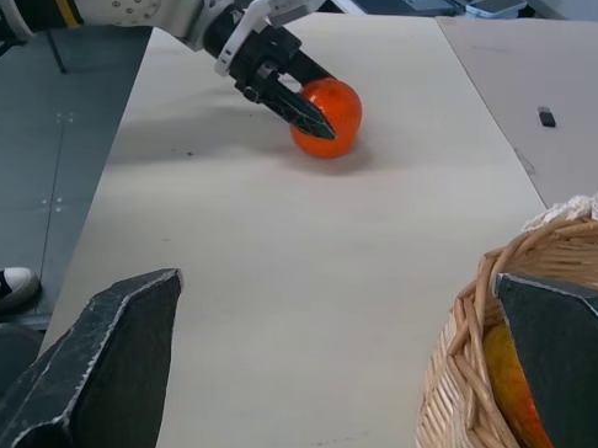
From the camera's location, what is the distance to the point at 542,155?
480 mm

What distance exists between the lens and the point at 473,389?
0.631 ft

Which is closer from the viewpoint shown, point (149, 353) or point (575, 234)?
point (149, 353)

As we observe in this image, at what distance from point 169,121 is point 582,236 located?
0.360m

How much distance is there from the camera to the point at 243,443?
264mm

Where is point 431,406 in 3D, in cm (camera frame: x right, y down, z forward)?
(6.8, 9.3, 24.5)

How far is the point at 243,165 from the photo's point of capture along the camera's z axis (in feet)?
1.406

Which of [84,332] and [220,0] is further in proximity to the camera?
[220,0]

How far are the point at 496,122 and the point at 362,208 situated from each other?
216 millimetres

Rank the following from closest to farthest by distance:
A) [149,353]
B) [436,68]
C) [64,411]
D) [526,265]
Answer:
[64,411] → [149,353] → [526,265] → [436,68]

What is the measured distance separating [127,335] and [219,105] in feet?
1.455

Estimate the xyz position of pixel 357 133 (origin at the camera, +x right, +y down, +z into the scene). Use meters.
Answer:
(0.053, -0.081, 0.436)

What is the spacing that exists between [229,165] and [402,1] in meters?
0.865

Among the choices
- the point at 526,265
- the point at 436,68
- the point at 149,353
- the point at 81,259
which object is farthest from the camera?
the point at 436,68

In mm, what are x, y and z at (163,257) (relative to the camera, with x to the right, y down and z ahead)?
(-98, 25, 354)

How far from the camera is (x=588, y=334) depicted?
0.243ft

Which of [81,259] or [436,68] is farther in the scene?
[436,68]

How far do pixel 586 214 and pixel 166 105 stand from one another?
37.9cm

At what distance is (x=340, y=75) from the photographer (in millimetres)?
553

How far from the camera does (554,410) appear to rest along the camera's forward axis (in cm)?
8.2

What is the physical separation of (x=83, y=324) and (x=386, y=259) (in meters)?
0.312

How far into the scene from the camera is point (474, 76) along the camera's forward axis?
0.586 m

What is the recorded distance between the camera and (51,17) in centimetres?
37.2
